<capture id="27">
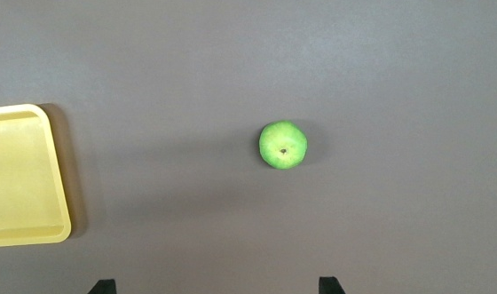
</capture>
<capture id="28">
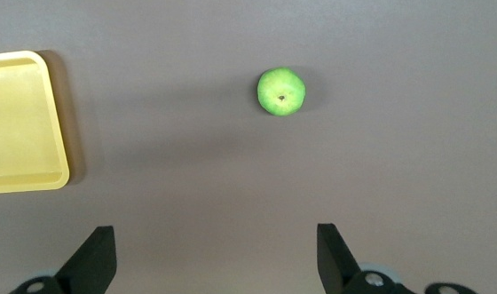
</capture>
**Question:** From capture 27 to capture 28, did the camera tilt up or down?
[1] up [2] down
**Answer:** 2

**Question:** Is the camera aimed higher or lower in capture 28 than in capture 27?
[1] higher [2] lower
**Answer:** 2

